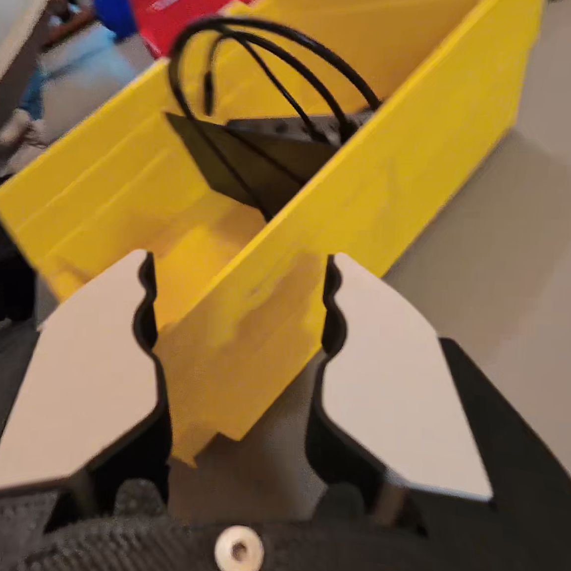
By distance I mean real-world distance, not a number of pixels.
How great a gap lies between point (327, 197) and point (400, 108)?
0.048 metres

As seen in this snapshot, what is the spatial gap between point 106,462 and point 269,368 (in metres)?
0.118

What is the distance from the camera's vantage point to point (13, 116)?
29.22 inches

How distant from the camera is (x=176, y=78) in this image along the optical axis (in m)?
0.255

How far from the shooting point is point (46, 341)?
8.3 centimetres

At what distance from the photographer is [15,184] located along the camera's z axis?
0.784ft

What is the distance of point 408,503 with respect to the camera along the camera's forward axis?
6.5cm

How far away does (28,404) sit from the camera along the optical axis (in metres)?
0.069

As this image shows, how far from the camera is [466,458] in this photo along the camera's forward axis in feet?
0.234

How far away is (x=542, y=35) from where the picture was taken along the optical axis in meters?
0.332

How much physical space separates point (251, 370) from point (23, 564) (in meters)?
0.124

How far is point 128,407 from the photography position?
0.234 feet

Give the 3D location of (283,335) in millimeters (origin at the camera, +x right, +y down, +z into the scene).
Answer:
(-3, 21, 175)

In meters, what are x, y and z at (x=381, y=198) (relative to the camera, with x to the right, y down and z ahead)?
(0.041, -0.040, 0.185)

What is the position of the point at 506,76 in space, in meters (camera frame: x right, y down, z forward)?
(0.112, -0.110, 0.221)

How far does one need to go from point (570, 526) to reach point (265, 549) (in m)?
0.045

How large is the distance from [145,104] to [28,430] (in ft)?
0.892
